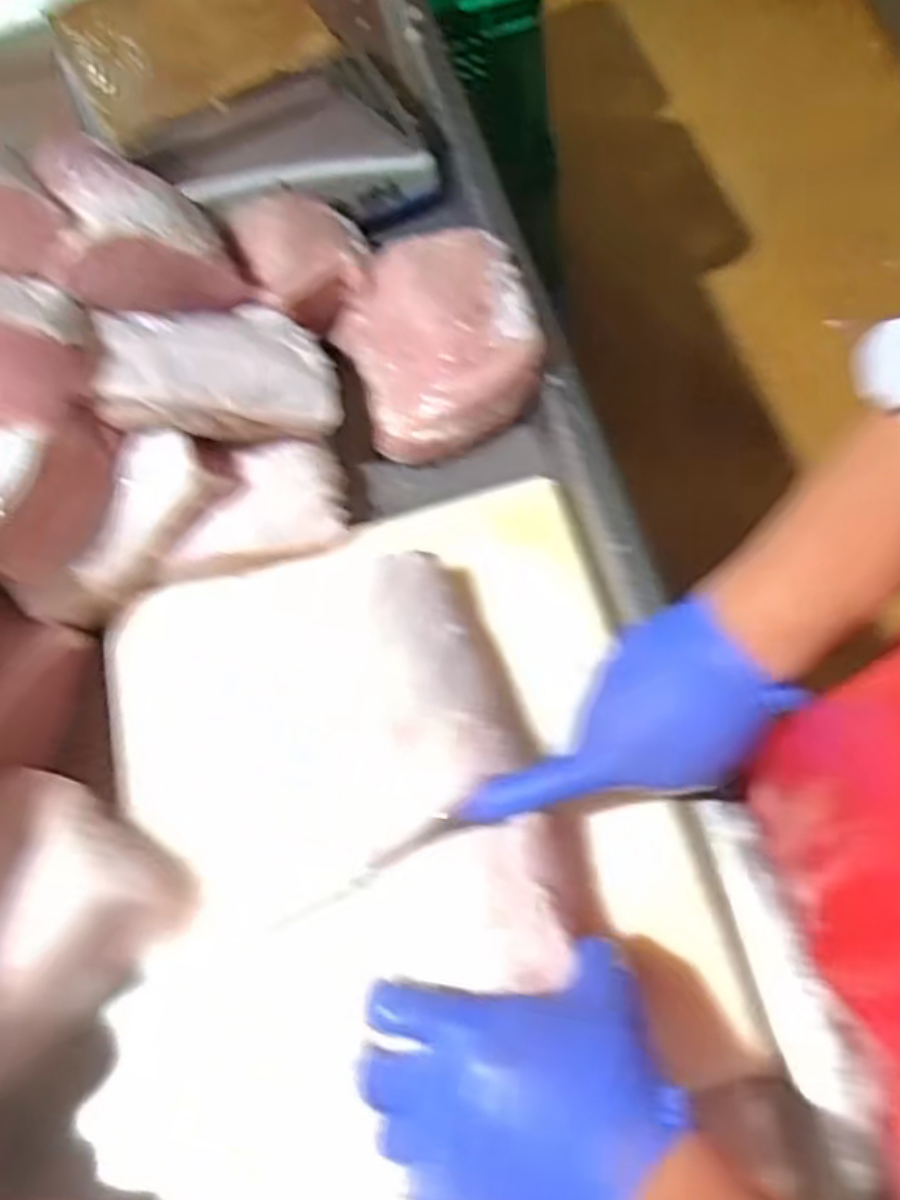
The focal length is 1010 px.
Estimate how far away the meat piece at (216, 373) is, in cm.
65.2
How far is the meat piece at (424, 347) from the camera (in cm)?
72.8
